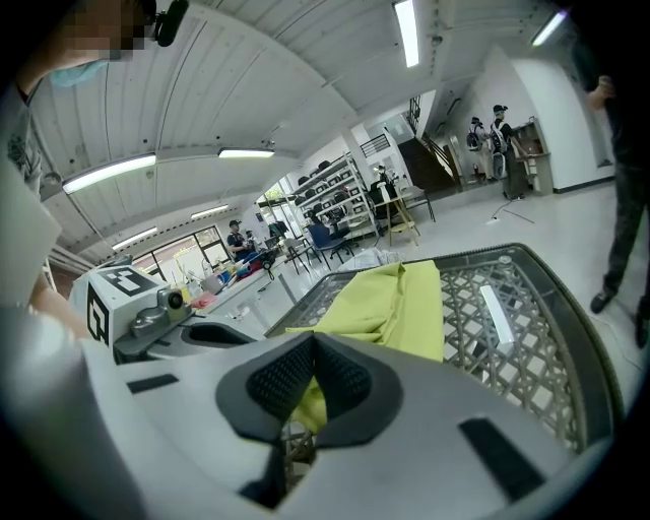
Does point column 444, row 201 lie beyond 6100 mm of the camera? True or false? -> False.
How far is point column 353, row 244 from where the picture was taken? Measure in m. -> About 3.305 m.
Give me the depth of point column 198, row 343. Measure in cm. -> About 10.4 cm.
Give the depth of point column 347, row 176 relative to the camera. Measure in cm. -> About 305.2 cm.
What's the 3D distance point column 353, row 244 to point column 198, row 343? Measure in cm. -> About 335.9 cm.
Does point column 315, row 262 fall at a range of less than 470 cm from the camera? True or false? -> True.
